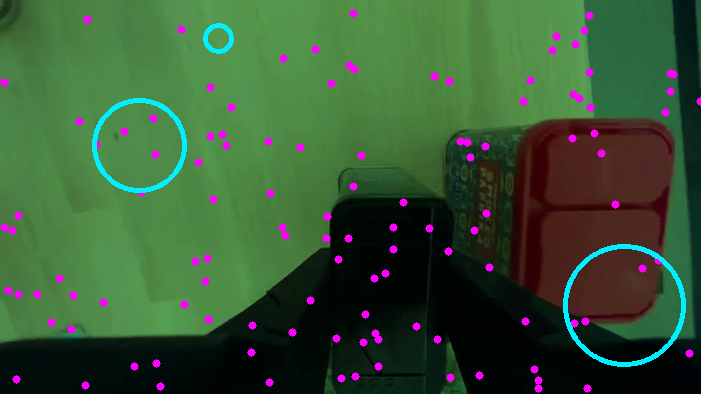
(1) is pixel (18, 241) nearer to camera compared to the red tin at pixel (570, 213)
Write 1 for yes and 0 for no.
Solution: 0
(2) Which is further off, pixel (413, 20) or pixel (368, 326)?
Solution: Pixel (413, 20)
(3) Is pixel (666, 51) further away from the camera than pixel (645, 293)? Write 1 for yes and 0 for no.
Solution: 1
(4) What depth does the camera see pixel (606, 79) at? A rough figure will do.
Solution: 105 centimeters
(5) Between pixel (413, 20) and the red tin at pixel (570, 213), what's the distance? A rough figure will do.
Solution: 12 centimeters
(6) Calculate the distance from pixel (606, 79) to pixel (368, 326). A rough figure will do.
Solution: 127 centimeters
